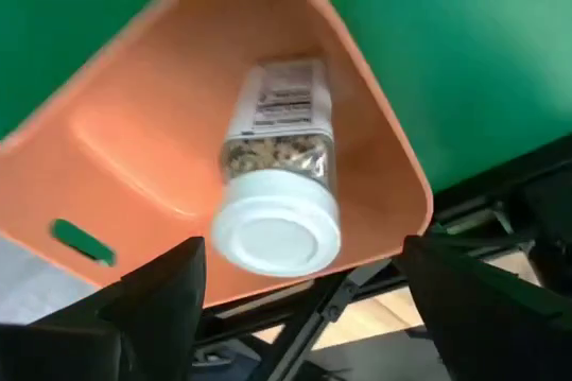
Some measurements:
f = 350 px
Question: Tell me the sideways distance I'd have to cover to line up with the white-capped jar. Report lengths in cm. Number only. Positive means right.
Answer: -1.0

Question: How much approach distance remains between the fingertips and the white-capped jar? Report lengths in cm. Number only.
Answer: 1.1

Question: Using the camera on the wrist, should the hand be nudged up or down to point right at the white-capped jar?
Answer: up

